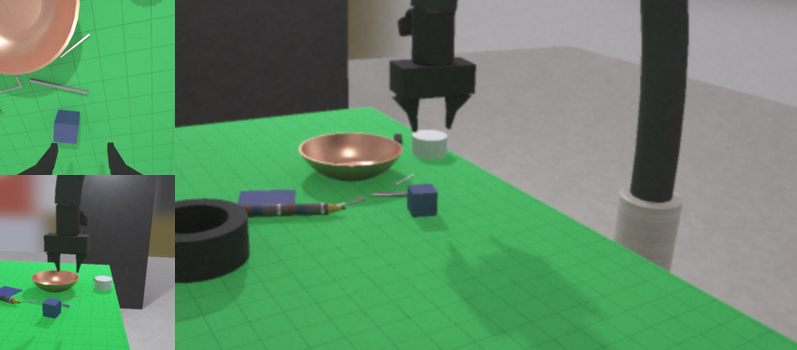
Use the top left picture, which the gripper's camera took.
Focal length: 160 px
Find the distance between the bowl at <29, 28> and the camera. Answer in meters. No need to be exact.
Around 0.19 m.

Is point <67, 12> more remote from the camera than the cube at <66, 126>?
No

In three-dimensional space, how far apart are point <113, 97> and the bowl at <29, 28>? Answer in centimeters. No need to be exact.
roughly 15 cm

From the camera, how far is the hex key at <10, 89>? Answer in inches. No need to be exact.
Maybe 9 in.

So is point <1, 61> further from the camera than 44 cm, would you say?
No

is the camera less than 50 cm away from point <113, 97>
Yes

